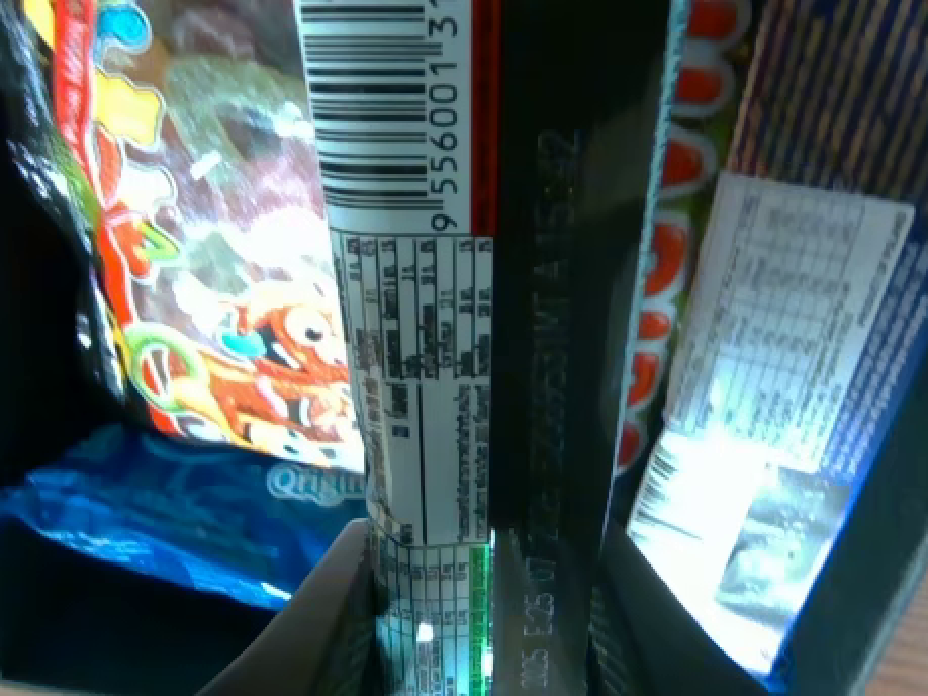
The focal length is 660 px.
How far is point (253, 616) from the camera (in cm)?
17.5
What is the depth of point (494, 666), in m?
0.077
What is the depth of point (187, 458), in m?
0.157
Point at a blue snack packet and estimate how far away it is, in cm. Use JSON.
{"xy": [219, 520], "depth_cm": 15.1}
